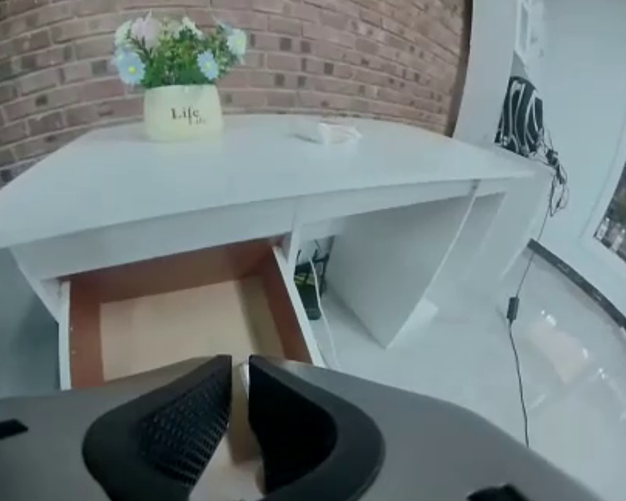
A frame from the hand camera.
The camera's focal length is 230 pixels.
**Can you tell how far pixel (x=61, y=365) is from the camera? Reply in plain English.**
The camera is 5.6 inches from pixel (x=61, y=365).

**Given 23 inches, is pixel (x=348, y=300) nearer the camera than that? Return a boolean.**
false

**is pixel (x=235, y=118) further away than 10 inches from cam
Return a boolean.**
true

